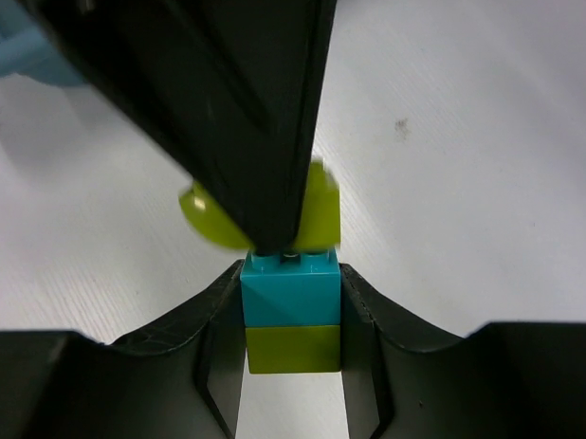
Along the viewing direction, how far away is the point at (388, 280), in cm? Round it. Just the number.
30

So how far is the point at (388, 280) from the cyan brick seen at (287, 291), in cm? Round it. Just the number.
20

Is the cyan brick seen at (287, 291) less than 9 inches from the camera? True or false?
true

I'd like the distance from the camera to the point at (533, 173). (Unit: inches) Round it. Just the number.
13

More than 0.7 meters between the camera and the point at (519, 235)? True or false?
false

